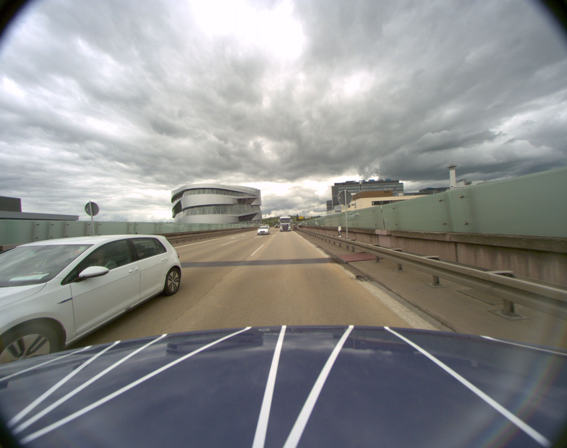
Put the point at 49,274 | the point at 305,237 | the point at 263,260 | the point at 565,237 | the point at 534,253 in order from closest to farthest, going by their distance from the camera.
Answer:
the point at 565,237
the point at 534,253
the point at 49,274
the point at 263,260
the point at 305,237

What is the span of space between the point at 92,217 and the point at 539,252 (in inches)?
632

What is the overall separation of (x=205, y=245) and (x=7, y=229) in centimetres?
1065

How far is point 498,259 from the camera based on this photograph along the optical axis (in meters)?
3.77

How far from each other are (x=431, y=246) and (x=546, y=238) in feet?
8.04

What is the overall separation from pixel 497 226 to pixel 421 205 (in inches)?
85.3

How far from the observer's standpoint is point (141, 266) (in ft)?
12.3

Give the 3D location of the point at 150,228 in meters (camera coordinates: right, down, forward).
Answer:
(-11.06, 0.21, 16.45)

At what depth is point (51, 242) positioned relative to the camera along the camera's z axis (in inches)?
374

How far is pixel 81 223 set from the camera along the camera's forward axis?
427 inches

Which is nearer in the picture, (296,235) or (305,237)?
(305,237)

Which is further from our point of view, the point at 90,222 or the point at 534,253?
the point at 90,222

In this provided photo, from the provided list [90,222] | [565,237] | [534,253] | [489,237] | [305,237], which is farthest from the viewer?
[305,237]

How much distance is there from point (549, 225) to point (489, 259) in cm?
113

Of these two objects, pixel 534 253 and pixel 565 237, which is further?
pixel 534 253

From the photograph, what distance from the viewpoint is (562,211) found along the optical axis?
2828 mm

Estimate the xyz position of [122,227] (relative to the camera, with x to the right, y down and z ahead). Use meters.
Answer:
(-10.99, 0.11, 13.48)

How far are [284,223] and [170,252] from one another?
40079 millimetres

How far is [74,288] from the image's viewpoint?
2.57m

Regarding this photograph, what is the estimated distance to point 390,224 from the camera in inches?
304

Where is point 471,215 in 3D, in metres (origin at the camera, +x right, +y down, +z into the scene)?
(4.01, -0.23, 4.27)

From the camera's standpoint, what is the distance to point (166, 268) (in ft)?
14.3

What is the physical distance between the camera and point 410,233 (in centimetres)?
649
